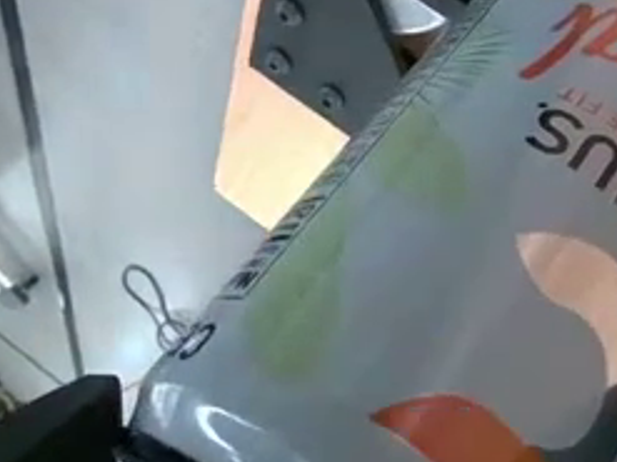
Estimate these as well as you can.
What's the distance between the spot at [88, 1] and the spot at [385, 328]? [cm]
About 176.7 centimeters

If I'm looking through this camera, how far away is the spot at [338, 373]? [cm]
About 8.0 centimeters

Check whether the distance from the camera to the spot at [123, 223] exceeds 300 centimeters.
No

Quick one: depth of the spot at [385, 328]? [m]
About 0.082 meters

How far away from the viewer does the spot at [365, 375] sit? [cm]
About 8.0 centimeters

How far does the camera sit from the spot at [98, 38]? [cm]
About 179.0 centimeters

